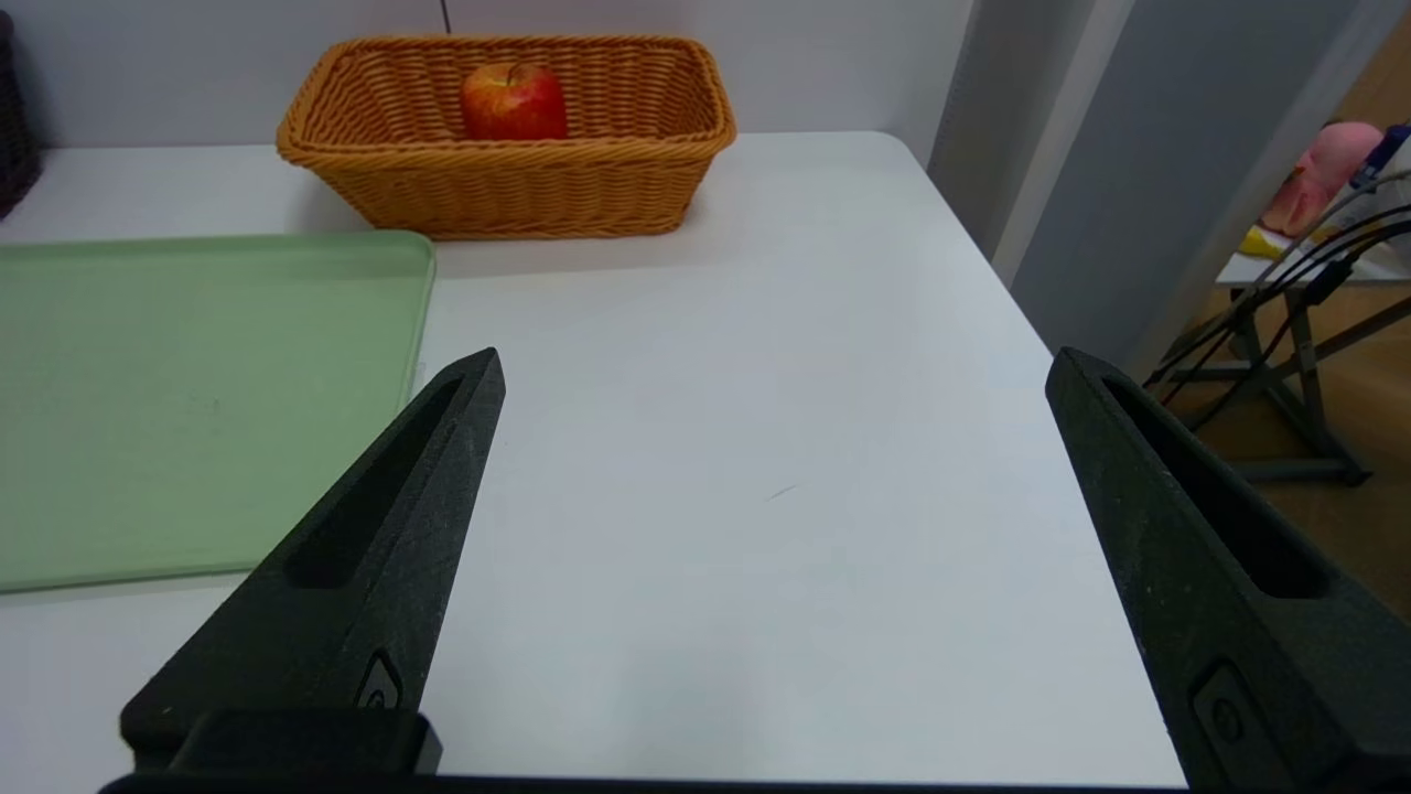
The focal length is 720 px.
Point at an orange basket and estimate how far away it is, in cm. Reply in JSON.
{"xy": [604, 183], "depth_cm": 48.3}
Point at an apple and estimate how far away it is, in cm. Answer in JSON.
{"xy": [512, 92], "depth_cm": 51.4}
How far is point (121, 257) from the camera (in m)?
0.483
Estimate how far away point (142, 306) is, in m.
0.451
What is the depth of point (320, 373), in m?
0.420
